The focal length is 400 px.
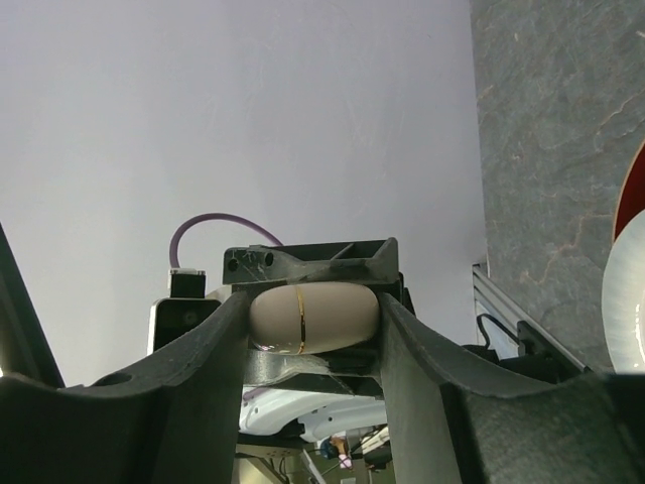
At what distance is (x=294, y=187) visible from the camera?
758 millimetres

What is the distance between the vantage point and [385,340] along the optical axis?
11.7 cm

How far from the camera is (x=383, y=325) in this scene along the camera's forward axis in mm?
121

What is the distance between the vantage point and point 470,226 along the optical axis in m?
0.769

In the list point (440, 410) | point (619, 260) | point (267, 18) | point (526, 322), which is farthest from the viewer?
point (267, 18)

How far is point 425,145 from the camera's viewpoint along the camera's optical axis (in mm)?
730

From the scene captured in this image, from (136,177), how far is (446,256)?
630 millimetres

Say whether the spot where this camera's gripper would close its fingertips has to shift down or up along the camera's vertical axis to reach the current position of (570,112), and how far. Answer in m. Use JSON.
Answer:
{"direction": "up", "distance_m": 0.153}

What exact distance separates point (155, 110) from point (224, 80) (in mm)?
141

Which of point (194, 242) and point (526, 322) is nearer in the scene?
point (526, 322)

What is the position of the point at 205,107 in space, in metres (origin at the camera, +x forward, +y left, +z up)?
(0.723, 0.213, 0.250)

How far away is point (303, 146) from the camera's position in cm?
73.8

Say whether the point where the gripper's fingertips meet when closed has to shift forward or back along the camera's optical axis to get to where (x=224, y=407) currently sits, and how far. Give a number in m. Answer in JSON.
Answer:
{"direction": "back", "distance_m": 0.056}

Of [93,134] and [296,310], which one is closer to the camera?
[296,310]

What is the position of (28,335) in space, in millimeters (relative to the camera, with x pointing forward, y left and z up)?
(854, 640, -203)

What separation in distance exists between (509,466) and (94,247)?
89.7 centimetres

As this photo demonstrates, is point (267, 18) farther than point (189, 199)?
No

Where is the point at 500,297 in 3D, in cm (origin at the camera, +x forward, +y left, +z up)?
(66.4, -30.4, -9.3)

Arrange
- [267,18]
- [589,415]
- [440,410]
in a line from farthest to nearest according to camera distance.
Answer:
[267,18] → [440,410] → [589,415]

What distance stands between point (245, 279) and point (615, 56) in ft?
1.163

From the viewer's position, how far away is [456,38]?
26.78 inches

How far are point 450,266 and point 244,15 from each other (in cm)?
60.5

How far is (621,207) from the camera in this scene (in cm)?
30.9

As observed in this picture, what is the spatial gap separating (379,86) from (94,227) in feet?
2.041

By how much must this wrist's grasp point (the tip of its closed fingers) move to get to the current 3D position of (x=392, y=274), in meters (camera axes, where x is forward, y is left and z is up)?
(0.024, -0.033, 0.007)

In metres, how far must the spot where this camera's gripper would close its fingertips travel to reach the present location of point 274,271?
0.055

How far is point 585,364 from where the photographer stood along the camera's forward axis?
1.457 ft
